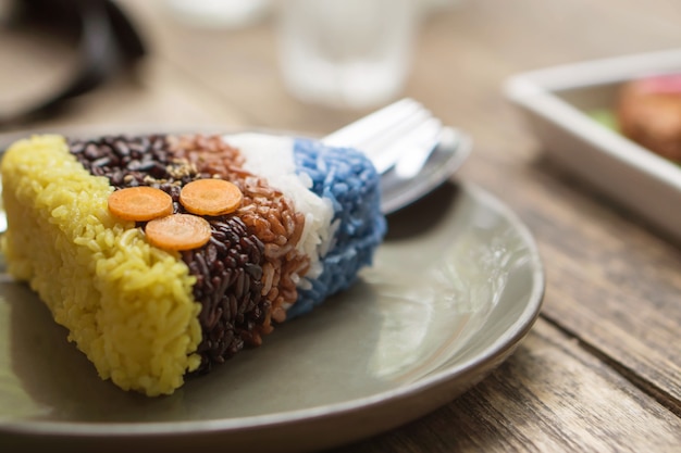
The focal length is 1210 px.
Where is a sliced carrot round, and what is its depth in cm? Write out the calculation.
Position in the image: (178, 231)
Opposite edges: (146, 233), (210, 231)
Span in pixels = √((210 − 146)² + (233 − 231)²) = 64 px
Real span ≈ 2.1 cm
Depth = focal length × real span / span in pixels = 1210 × 2.1 / 64 = 39.7 cm
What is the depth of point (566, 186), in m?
0.562
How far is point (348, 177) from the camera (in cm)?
44.1
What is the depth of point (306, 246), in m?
0.430
